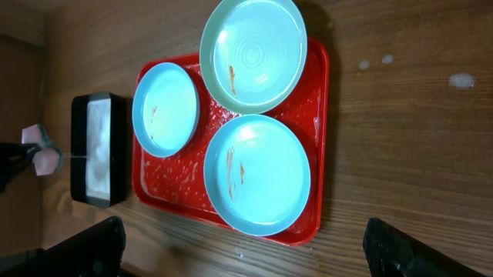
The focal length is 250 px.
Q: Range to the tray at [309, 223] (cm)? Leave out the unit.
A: 34.9
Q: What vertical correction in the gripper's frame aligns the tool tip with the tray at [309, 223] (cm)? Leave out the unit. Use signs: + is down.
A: 18.3
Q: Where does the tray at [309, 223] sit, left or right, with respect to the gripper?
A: right
